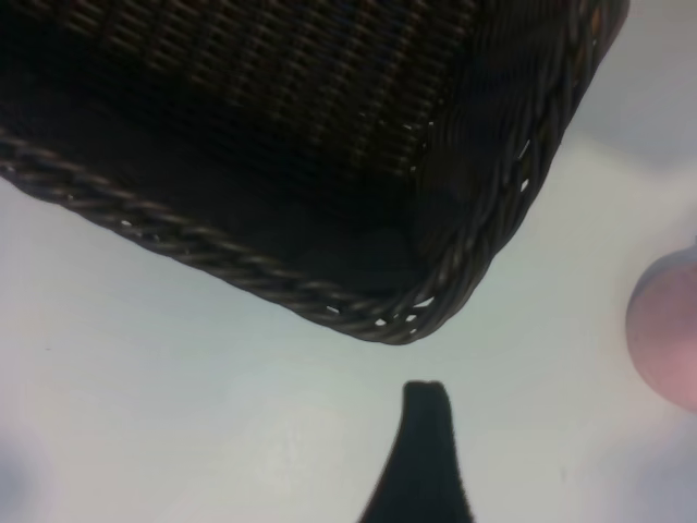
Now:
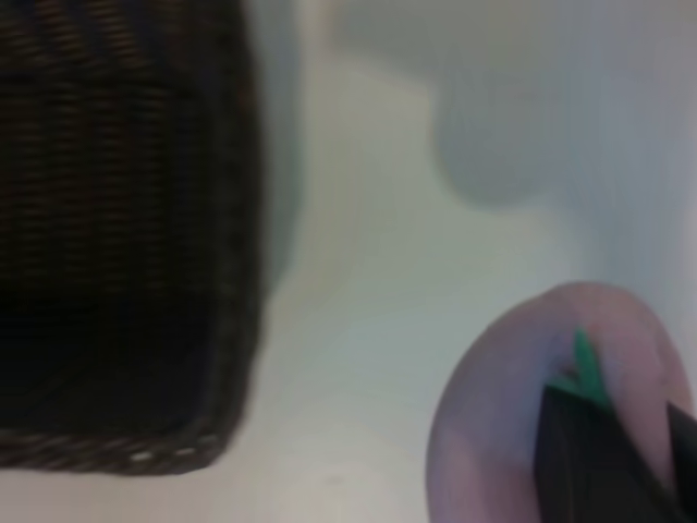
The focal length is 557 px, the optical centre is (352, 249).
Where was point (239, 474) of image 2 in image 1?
[380, 413]
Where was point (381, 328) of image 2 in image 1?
[587, 329]
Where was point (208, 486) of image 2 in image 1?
[345, 411]
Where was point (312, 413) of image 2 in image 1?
[478, 384]
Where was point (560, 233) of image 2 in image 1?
out of view
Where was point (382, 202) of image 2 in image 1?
[643, 199]
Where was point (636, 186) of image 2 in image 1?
out of view
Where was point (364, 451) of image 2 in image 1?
[517, 445]
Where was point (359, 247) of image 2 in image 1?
[598, 237]
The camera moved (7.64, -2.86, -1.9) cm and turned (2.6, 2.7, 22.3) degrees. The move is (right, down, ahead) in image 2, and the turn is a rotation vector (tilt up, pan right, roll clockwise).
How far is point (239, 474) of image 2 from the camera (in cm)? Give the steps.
Match in image 1: (380, 413)
Lens distortion: small
Without the rotation = (380, 413) rotated by (-2.6, -2.7, -22.3) degrees = (420, 421)
Shift in x = 420 - 239 = 181 px
Pixels from centre = 420 - 352 = 68 px
Depth = (focal length × move right - pixels from centre × move ahead) / shift = (557 × 7.64 - 68 × (-1.9)) / 181 = (4255.48 - (-129.2)) / 181 = 4384.68 / 181 = 24.2 cm
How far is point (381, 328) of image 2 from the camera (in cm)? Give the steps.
Match in image 1: (587, 329)
Lens distortion: small
Without the rotation = (587, 329) rotated by (-2.6, -2.7, -22.3) degrees = (575, 264)
Shift in x = 575 - 381 = 194 px
Pixels from centre = 575 - 352 = 223 px
Depth = (focal length × move right - pixels from centre × move ahead) / shift = (557 × 7.64 - 223 × (-1.9)) / 194 = (4255.48 - (-423.7)) / 194 = 4679.18 / 194 = 24.1 cm
